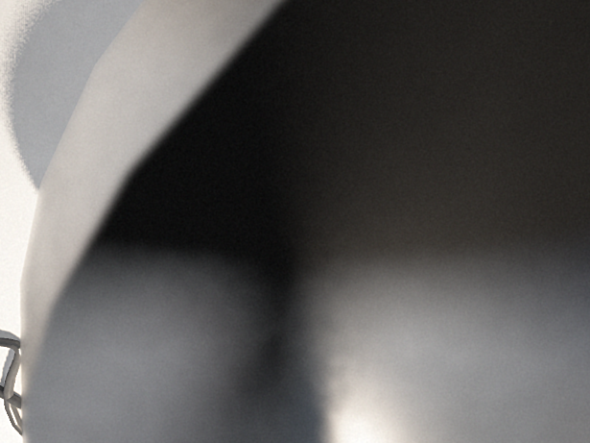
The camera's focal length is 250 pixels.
sensor-to-surface at (10,165) distance	0.137 m.
sensor-to-can at (325,233) distance	0.005 m.
sensor-to-surface at (2,374) distance	0.183 m.
sensor-to-surface at (444,416) distance	0.007 m.
sensor-to-surface at (134,7) distance	0.115 m.
sensor-to-surface at (500,342) distance	0.006 m.
